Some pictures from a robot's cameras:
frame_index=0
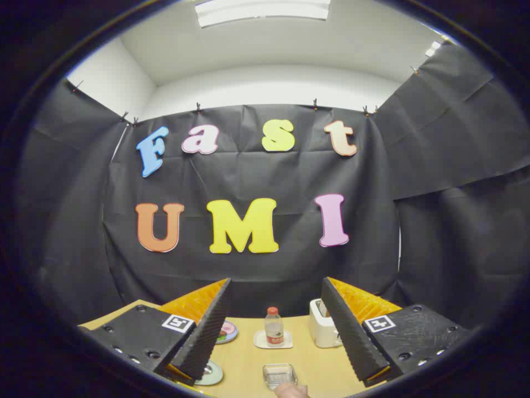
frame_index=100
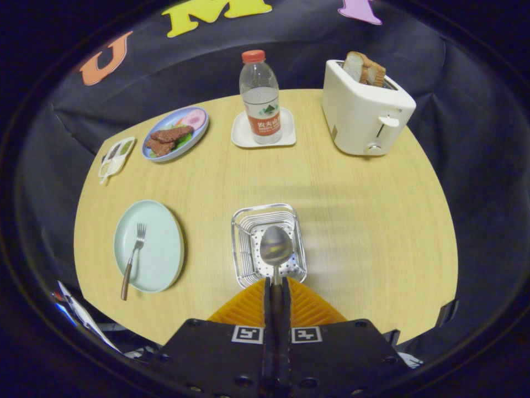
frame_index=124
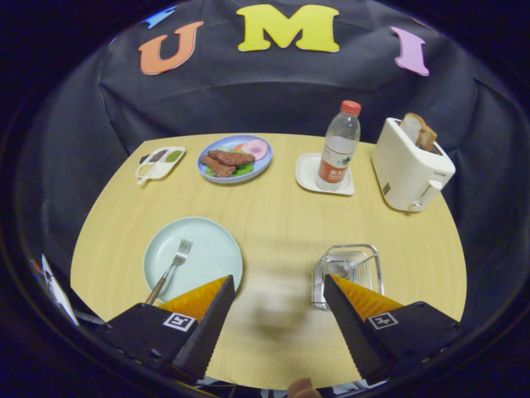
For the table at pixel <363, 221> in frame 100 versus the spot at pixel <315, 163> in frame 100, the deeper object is the spot at pixel <315, 163> in frame 100.
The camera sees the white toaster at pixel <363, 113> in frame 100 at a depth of 8.2 inches.
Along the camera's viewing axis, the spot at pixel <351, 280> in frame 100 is 9.2 inches out.
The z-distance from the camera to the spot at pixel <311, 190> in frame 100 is 12.1 inches.
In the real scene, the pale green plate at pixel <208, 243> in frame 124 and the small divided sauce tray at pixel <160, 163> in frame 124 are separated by 14.6 inches, point to point.
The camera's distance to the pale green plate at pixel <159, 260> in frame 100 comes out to 11.1 inches.
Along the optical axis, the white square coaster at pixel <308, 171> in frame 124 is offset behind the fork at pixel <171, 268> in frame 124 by 6.0 inches.
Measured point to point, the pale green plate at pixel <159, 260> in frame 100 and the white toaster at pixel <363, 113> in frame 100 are 18.1 inches apart.
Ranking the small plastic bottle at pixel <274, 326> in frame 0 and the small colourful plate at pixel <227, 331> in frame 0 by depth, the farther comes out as the small colourful plate.
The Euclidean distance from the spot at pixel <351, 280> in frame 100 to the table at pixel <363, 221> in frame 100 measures 4.6 inches.
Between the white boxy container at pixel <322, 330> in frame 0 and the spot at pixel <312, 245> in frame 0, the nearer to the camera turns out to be the white boxy container at pixel <322, 330> in frame 0.
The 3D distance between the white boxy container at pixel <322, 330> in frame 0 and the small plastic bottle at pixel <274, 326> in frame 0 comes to 5.6 inches.
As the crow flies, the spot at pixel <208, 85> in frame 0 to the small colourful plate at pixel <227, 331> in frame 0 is 75.1 inches.
